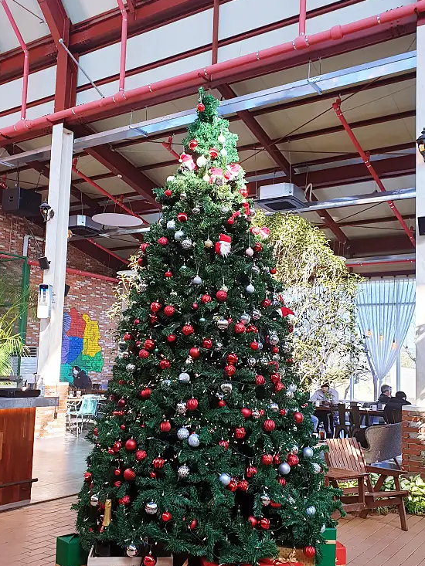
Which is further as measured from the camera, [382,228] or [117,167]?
[382,228]

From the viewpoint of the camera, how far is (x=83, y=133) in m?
10.4

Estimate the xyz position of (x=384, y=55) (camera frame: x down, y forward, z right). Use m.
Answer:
(-3.12, 7.81, 2.36)

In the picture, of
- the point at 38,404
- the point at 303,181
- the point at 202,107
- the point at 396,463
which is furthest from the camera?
the point at 303,181

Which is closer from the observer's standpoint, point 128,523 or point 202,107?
point 128,523

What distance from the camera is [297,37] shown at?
6759 millimetres

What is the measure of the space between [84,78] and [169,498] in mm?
8171

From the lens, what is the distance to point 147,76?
867cm

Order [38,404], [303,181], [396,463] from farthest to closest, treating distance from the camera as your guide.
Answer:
[303,181]
[396,463]
[38,404]

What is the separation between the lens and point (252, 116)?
30.9 ft

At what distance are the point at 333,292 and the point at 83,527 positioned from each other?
535 centimetres

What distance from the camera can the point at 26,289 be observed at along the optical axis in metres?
10.7

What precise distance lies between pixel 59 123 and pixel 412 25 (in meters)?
5.51

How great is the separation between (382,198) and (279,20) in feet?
11.7

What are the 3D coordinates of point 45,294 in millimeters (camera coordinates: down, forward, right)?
(186, 8717, -2596)

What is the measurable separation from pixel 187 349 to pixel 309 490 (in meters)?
1.06

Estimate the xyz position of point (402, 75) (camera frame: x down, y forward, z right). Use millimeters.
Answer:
(-2932, 8025, 2697)

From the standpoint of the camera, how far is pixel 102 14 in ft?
29.6

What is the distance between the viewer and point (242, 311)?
3.13 meters

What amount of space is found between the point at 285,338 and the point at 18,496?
294 centimetres

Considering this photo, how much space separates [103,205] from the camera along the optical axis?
45.4 feet

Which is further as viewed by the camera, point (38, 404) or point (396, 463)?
point (396, 463)

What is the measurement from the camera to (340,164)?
1084 cm
